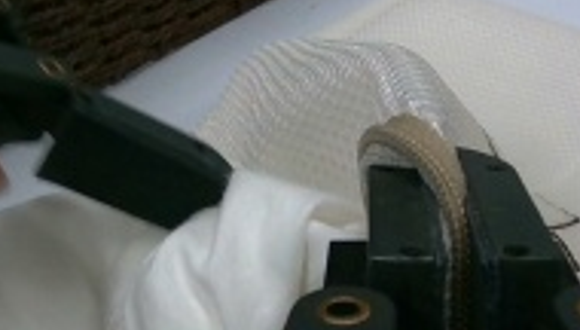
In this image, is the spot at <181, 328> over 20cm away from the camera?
no
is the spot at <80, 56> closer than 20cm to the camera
no
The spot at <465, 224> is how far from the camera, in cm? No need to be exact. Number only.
9
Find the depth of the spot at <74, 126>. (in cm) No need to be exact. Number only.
15
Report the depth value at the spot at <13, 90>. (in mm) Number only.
149
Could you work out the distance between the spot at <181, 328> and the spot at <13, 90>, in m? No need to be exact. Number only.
0.07
